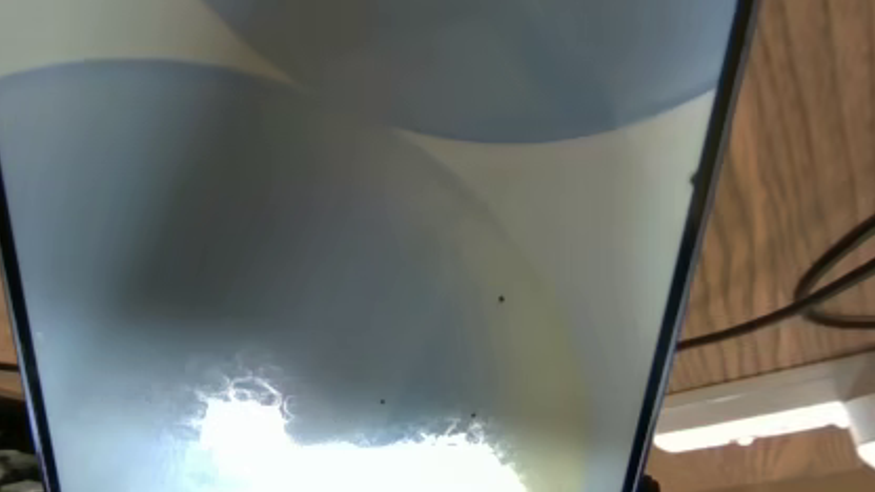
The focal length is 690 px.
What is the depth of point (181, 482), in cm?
8.2
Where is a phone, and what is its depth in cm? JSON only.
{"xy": [350, 123], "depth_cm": 6.5}
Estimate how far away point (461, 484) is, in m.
0.082
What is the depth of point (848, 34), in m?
0.165
